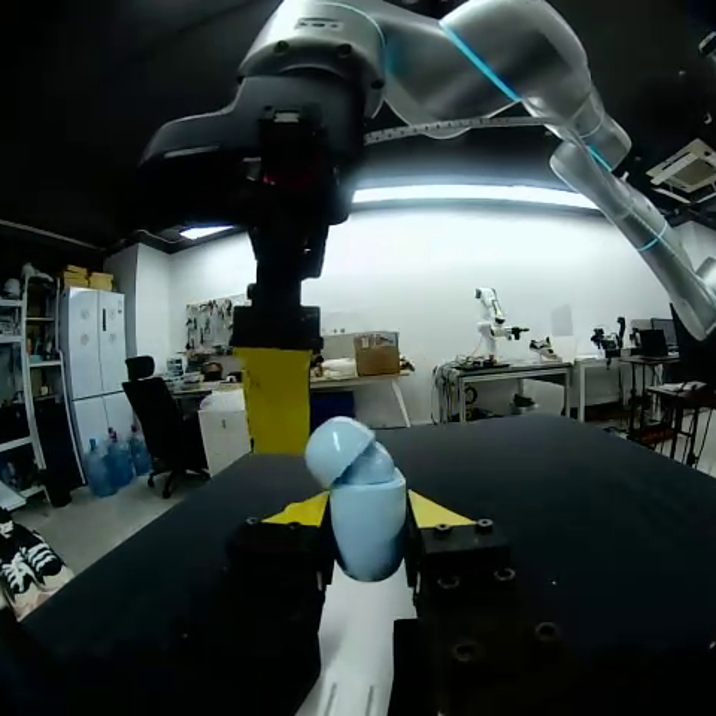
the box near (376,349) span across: 0.36 metres.
